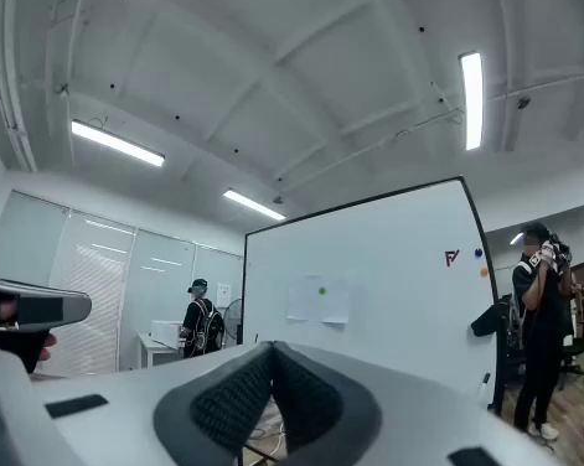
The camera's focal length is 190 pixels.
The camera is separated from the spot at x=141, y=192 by 2.9 m.
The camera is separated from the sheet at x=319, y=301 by 0.8 m.
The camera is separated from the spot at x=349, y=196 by 4.4 m.
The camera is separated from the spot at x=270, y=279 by 1.0 m.
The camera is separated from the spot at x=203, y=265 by 3.6 m.
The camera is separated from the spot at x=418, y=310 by 0.6 m.
